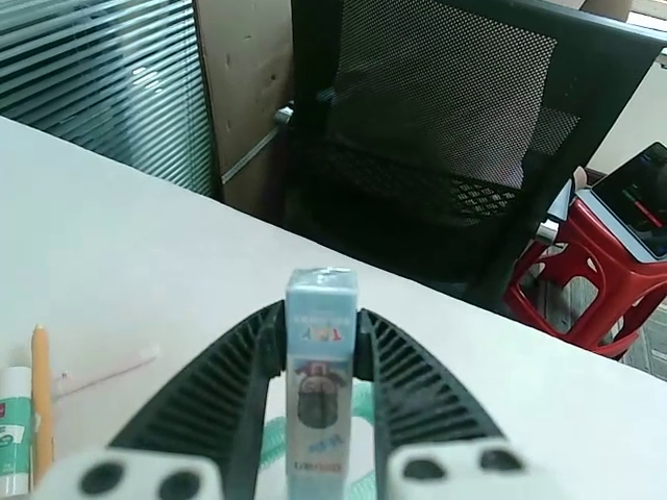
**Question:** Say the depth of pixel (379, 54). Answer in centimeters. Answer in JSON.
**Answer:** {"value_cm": 61.9}

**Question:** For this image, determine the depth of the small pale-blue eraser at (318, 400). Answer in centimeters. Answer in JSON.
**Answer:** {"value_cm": 13.7}

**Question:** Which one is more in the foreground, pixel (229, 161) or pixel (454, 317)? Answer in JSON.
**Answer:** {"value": "pixel (454, 317)"}

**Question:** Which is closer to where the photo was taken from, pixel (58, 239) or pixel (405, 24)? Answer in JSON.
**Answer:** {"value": "pixel (58, 239)"}

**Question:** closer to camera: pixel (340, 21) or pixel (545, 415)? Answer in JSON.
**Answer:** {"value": "pixel (545, 415)"}

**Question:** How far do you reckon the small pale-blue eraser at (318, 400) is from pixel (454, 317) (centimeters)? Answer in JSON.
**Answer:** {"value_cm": 31.4}

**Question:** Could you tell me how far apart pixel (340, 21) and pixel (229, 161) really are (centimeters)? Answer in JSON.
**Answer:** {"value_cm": 54.4}

